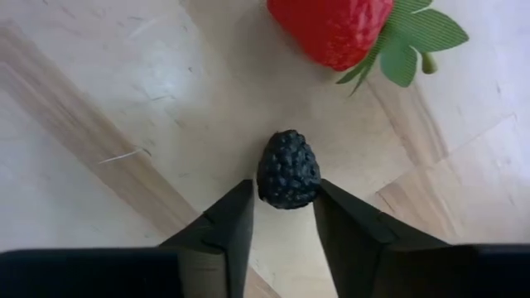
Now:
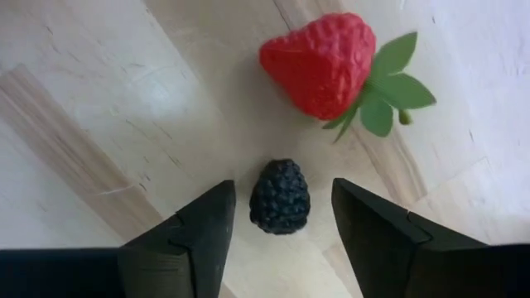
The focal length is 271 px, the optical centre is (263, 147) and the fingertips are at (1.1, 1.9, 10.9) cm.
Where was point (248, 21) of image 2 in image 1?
out of view
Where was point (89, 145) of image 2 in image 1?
[91, 110]
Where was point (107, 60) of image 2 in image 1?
[102, 13]
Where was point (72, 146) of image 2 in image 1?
[73, 111]
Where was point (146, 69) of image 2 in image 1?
[144, 23]
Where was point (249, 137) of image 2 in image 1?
[258, 97]
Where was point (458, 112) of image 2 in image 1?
[485, 61]
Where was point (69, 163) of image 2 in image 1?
[70, 129]
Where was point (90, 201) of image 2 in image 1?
[94, 169]
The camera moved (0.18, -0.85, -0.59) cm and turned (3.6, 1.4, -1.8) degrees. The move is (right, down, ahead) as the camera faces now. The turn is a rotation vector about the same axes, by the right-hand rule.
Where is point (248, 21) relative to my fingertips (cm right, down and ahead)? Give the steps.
In image 1: out of view, so can't triangulate
Depth by eye: about 9.4 cm
Right of the camera = (x - centre x) * depth / focal length = (248 - 263) * 9.4 / 271 = -0.5 cm
Down from the camera = (y - centre y) * depth / focal length = (21 - 147) * 9.4 / 271 = -4.4 cm
From the fingertips = (right, down, depth) - fingertips = (-0.5, -4.4, 9.4) - (1.1, 1.9, 10.9) = (-1.6, -6.3, -1.5) cm
If I closed now, would that point be between the fingertips? no
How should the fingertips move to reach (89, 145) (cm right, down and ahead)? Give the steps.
In image 1: (91, 110)
Lens distortion: small
Corrected for the turn = (91, 110) rotated by (-3.6, -1.4, 1.8) degrees = (84, 121)
Disparity in y = 121 - 145 = -24 px
Pixels from centre = 121 - 147 = -26 px
Depth = (focal length * move down - pixels from centre * move ahead) / disparity = (271 * (-0.85) - (-26) * (-0.59)) / (-24) = (-230.35 - 15.34) / (-24) = -245.69 / (-24) = 10.2 cm
Right of the camera = (x - centre x) * depth / focal length = (89 - 263) * 10.2 / 271 = -6.5 cm
Down from the camera = (y - centre y) * depth / focal length = (145 - 147) * 10.2 / 271 = -0.1 cm
From the fingertips = (right, down, depth) - fingertips = (-6.5, -0.1, 10.2) - (1.1, 1.9, 10.9) = (-7.6, -2.0, -0.7) cm
If I closed now, would that point be between the fingertips? no
